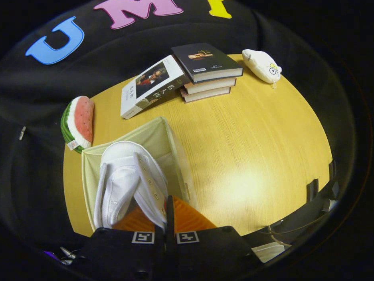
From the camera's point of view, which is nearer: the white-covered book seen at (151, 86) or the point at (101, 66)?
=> white-covered book seen at (151, 86)
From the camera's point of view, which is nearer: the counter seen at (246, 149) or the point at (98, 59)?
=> counter seen at (246, 149)
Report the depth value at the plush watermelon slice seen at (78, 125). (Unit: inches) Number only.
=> 13.8
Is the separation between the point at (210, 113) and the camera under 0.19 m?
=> no
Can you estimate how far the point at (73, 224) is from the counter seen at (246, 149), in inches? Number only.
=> 32.8
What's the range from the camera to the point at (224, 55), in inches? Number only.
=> 13.4
